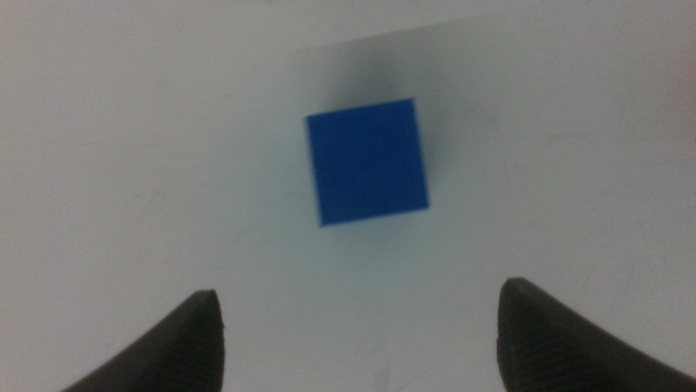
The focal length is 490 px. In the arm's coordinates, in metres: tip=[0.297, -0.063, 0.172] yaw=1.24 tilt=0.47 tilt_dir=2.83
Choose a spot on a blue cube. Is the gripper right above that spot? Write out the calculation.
Blue cube: at (363, 137)
Going straight down, the gripper lands at: (363, 274)
Offset right in the image ≈ 0.003 m
Offset up in the image ≈ 0.060 m
Image right, in the arm's axes = (cos(yaw), sin(yaw)) = (cos(1.24), sin(1.24)) = (0.325, 0.946)
Image up, in the arm's axes = (-sin(yaw), cos(yaw)) = (-0.946, 0.325)
Move = offset right × image right + offset up × image up = 0.003 × (0.325, 0.946) + 0.060 × (-0.946, 0.325) = (-0.056, 0.022) m
Target = tip + move = (0.297, -0.063) + (-0.056, 0.022) = (0.241, -0.041) m
Distance to move = √((-0.056)² + 0.022²) = 0.060 m
Lined up (within 0.02 m)? 0.060 ≥ 0.02, so no
